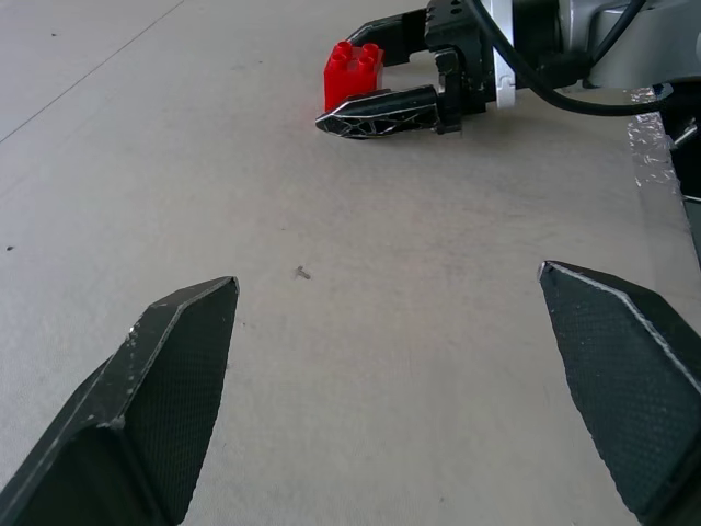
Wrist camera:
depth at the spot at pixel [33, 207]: 23.5 cm
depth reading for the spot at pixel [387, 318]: 18.5 cm
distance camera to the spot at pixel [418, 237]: 21.3 cm
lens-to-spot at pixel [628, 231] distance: 20.4 cm
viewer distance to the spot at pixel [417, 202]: 22.8 cm
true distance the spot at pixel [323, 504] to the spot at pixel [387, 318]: 7.5 cm
